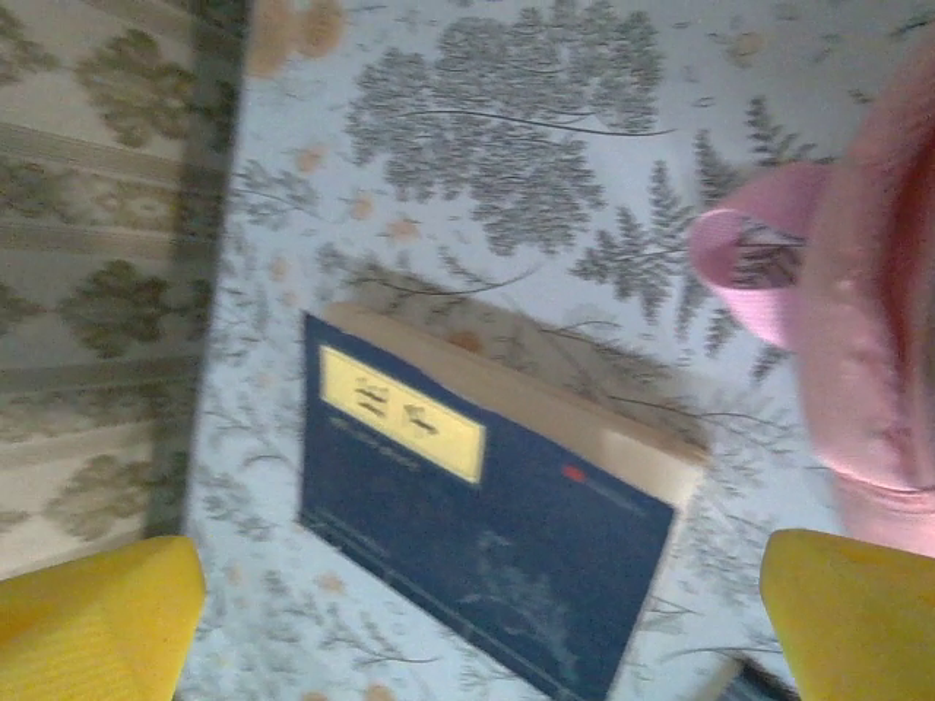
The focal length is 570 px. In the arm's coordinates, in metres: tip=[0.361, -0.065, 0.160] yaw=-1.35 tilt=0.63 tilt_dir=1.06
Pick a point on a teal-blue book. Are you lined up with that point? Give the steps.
Teal-blue book: pixel (512, 504)
Where the gripper would land if lowered vertically: (654, 424)
Offset right in the image ≈ -0.054 m
Offset up in the image ≈ -0.034 m
Image right, in the arm's axes = (cos(yaw), sin(yaw)) = (cos(-1.35), sin(-1.35)) = (0.219, -0.976)
Image up, in the arm's axes = (-sin(yaw), cos(yaw)) = (0.976, 0.219)
Move = offset right · image right + offset up · image up = -0.054 · (0.219, -0.976) + (-0.034) · (0.976, 0.219) = (-0.045, 0.045) m
New position = tip + move = (0.361, -0.065) + (-0.045, 0.045) = (0.316, -0.020) m
Distance to move = √((-0.045)² + 0.045²) = 0.064 m
Lined up (within 0.02 m)? 0.064 ≥ 0.02, so no
